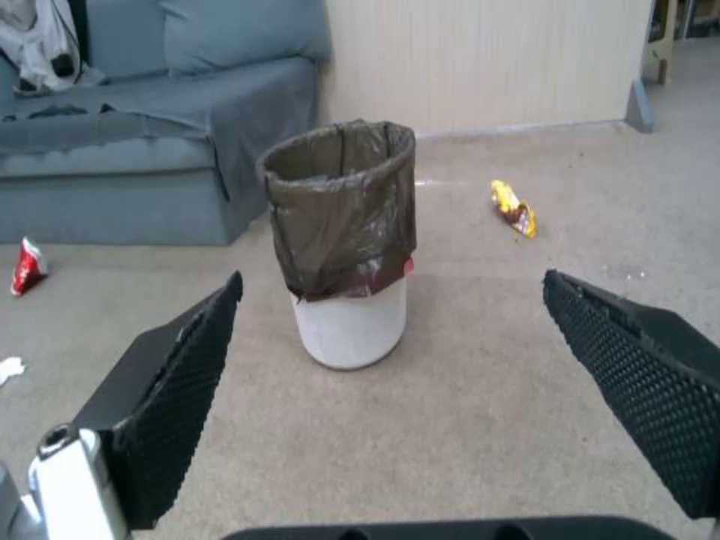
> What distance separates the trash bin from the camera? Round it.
48 centimeters or so.
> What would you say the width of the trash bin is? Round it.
About 21 centimeters.
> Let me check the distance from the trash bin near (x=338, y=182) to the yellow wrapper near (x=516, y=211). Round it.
Approximately 60 centimeters.
